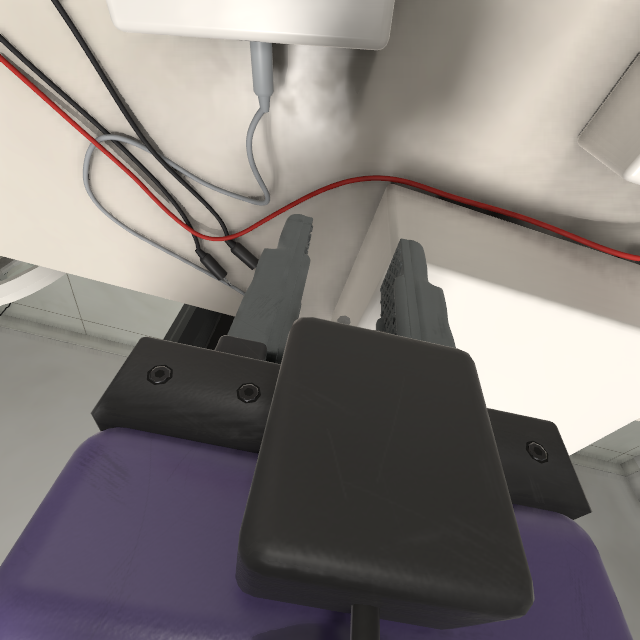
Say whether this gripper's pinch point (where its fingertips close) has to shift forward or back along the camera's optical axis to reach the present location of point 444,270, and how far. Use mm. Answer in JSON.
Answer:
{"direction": "forward", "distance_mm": 53}

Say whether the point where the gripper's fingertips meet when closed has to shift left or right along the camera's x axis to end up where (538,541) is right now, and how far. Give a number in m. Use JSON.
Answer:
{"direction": "right", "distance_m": 0.024}

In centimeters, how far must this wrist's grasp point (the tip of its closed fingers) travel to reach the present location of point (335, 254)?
18.3

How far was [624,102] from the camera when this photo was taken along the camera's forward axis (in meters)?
0.21

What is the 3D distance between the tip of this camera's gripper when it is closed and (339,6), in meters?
0.12

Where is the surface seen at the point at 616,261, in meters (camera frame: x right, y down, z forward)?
(0.251, -0.050, 0.294)

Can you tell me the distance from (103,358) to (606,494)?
2.74 m

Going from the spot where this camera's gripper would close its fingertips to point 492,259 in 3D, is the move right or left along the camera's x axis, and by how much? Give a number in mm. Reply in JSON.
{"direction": "right", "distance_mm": 102}

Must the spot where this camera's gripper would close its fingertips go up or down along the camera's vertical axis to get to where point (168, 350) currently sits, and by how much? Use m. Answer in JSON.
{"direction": "down", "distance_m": 0.036}

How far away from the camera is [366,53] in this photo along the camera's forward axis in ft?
0.74

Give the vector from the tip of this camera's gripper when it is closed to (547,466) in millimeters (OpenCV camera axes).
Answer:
(33, 59, -84)

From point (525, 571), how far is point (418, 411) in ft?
0.06

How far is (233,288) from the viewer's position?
372 mm

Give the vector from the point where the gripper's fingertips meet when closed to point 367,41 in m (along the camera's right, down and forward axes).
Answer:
(0.010, -0.105, 0.013)

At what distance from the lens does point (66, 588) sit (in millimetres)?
44

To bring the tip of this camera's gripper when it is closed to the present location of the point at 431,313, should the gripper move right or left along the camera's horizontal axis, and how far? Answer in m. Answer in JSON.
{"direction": "right", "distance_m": 0.023}

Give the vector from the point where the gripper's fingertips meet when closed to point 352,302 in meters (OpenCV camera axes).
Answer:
(0.014, 0.015, 0.134)

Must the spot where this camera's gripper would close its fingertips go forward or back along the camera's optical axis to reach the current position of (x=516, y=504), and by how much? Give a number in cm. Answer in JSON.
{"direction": "back", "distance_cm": 8.9}

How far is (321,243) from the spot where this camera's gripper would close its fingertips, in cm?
17.8

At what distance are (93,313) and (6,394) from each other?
463 millimetres
